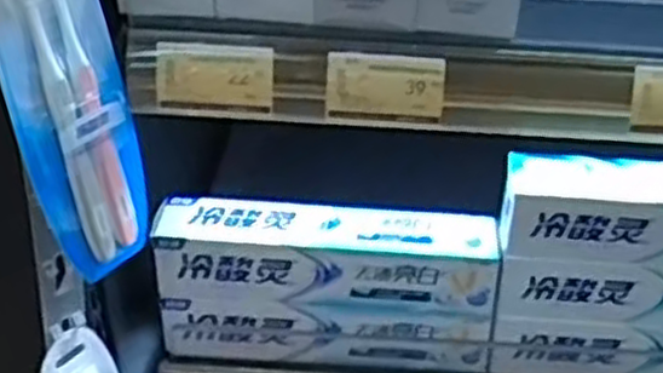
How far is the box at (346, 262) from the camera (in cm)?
62.7
